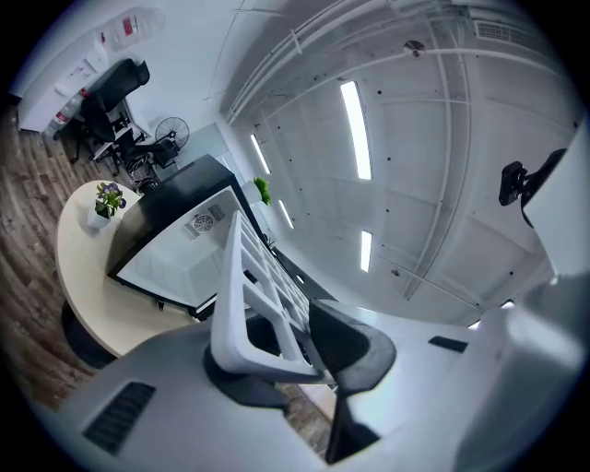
camera-to-pixel (368,153) distance:
4.7 feet
depth at pixel (294,255):
18.3 feet
depth to pixel (273,133):
12.2 feet
